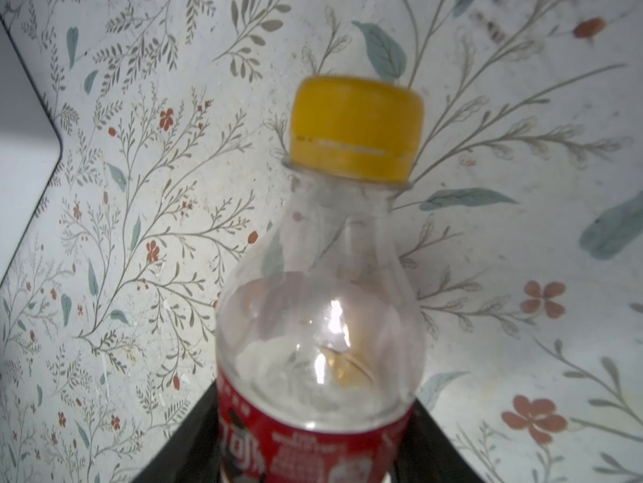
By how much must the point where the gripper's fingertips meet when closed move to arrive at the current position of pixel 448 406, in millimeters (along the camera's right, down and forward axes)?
(63, 22, 32)

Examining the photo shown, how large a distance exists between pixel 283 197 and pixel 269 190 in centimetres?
1.0

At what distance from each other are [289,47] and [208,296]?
14.8 centimetres

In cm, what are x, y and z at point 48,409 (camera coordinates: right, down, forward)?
(-30.8, 17.7, 29.5)

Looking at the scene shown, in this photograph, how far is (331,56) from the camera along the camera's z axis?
13.2 centimetres

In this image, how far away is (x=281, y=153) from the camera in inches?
5.83

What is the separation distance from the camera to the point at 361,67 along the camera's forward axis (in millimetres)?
127

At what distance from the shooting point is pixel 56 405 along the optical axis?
0.938 feet

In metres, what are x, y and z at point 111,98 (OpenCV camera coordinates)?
(-0.165, -0.105, 0.202)

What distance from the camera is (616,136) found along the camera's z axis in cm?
9.6

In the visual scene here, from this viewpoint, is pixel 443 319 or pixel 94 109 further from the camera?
pixel 94 109

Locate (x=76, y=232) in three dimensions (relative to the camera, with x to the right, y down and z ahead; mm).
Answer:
(-225, -8, 239)

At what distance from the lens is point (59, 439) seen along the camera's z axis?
29.0 cm

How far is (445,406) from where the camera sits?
12.8cm

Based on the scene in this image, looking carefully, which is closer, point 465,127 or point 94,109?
point 465,127

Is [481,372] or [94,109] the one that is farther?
[94,109]

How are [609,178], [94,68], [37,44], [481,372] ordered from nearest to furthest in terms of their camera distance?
[609,178]
[481,372]
[94,68]
[37,44]

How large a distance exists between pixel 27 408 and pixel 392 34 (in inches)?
20.39

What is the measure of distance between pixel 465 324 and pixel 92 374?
32.0 centimetres

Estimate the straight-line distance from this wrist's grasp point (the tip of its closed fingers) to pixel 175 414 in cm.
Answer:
17.2

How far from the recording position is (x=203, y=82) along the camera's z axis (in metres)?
0.165

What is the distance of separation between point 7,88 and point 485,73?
1.191 ft

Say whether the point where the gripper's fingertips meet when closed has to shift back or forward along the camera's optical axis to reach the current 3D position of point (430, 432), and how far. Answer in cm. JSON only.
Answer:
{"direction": "back", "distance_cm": 2.6}

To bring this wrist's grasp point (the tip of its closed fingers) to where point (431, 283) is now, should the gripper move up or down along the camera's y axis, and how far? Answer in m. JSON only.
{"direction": "up", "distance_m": 0.031}

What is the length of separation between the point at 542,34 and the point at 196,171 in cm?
18.1

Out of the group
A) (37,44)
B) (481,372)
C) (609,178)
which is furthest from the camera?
(37,44)

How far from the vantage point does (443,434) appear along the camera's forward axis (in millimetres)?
68
